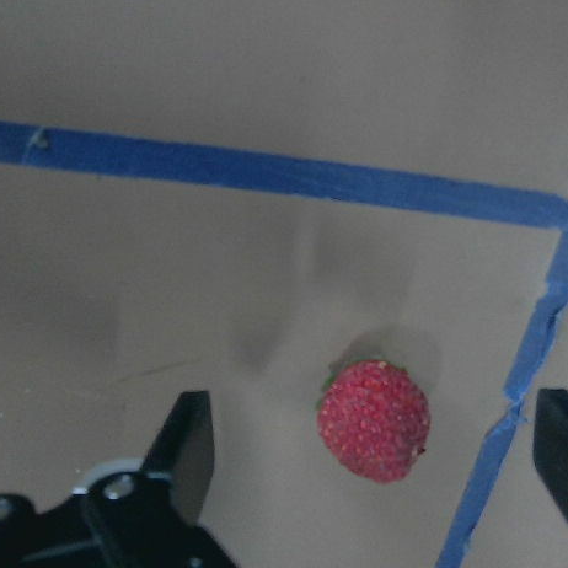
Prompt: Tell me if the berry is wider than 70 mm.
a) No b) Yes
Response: a) No

